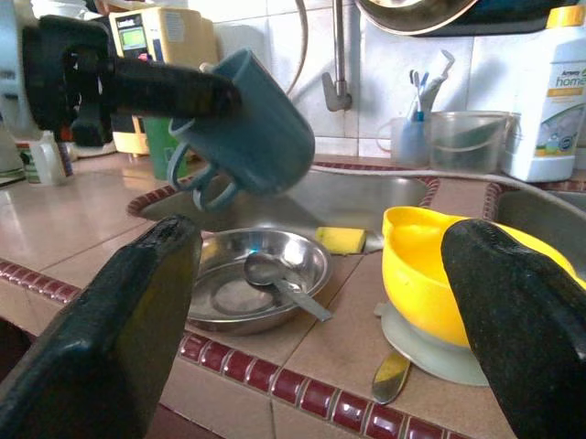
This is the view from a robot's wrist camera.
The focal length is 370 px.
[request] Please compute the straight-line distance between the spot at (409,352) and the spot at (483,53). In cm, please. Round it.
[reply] 55 cm
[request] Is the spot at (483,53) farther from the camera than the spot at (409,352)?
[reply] yes
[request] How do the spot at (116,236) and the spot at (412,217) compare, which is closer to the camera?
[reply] the spot at (412,217)
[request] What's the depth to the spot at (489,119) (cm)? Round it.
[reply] 52 cm
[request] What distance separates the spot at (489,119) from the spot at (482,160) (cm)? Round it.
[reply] 6 cm
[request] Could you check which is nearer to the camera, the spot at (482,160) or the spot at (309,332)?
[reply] the spot at (309,332)
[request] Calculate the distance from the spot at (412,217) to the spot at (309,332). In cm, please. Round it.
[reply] 12 cm
